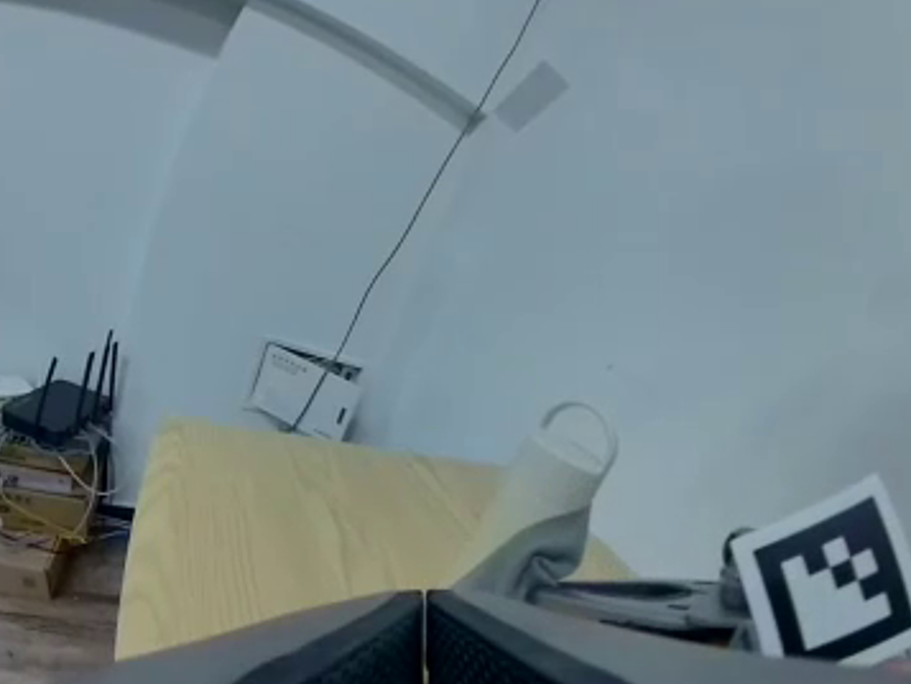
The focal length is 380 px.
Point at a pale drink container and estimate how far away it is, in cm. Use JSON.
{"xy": [562, 470], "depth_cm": 22.2}
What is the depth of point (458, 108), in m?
0.90
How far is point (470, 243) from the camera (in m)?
1.00
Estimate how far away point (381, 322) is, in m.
1.09
